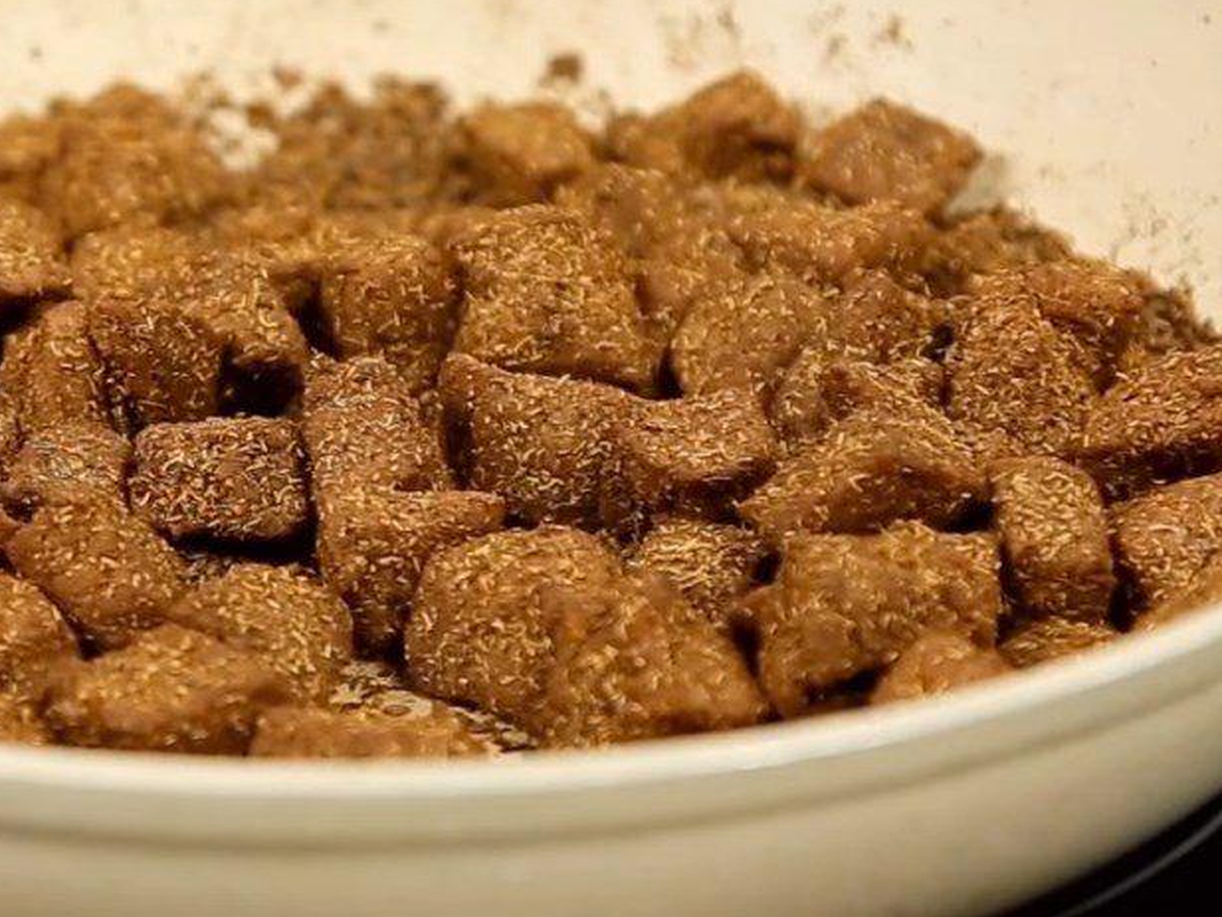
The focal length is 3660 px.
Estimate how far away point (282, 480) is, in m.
0.505
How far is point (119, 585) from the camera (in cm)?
47.9
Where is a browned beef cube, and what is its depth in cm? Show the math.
Location: (868, 607)
Edge pixels: (759, 648), (997, 557)
Apparent span = √((997 - 759)² + (648 - 557)²) = 255 px
True span ≈ 3.2 cm
Depth = focal length × true span / apparent span = 3660 × 3.2 / 255 = 45.9 cm
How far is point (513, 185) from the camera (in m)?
0.598
